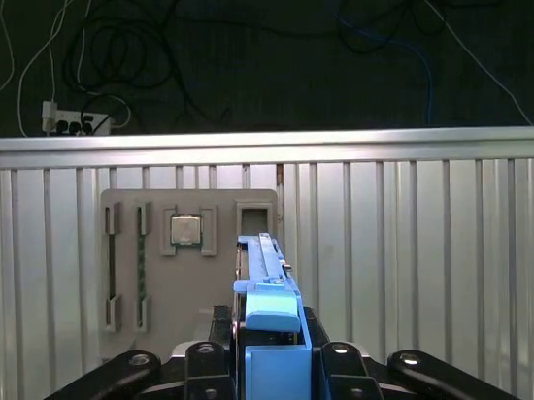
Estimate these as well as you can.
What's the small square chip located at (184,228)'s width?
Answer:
34 millimeters
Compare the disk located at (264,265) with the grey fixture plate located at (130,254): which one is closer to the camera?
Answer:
the disk
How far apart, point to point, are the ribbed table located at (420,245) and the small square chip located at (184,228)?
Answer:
278 millimeters
